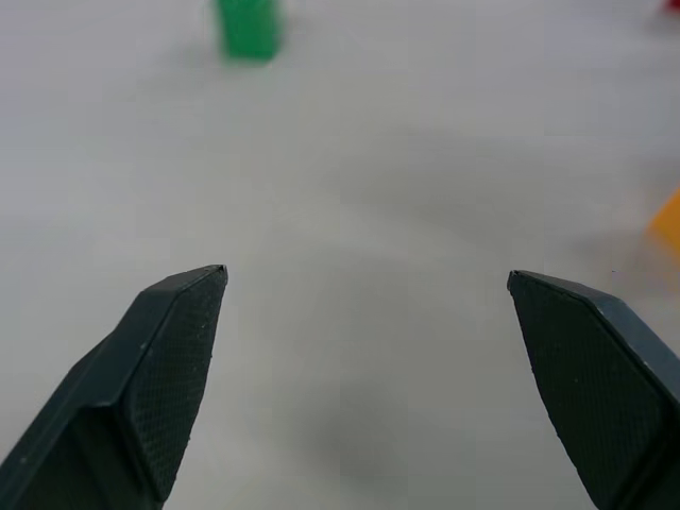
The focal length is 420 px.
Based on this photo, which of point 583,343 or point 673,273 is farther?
point 673,273

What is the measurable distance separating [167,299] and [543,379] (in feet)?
0.240

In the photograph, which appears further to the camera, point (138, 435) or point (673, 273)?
point (673, 273)

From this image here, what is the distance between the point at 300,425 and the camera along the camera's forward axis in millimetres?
85

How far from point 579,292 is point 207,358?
0.073 meters

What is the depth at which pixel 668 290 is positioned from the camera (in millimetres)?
140

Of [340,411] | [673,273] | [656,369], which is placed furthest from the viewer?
[673,273]

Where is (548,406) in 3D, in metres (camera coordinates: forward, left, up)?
(0.080, -0.040, -0.029)

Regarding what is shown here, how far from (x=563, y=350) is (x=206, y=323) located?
6.9 centimetres

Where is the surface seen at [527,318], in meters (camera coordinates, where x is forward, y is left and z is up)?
(0.091, -0.041, -0.014)

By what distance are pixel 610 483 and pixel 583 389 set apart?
14 millimetres

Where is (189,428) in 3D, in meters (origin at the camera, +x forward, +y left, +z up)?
(0.074, 0.027, -0.031)

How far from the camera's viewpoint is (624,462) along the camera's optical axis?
62 mm

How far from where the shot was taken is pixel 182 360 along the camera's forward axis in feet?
0.238

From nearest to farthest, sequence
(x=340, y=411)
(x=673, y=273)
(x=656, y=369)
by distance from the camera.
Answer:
(x=656, y=369) < (x=340, y=411) < (x=673, y=273)

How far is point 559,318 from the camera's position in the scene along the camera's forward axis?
0.261 ft

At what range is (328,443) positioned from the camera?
0.271 ft

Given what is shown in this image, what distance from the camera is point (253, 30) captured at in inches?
10.34

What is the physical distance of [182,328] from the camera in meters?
0.073

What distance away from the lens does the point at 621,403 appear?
0.063m
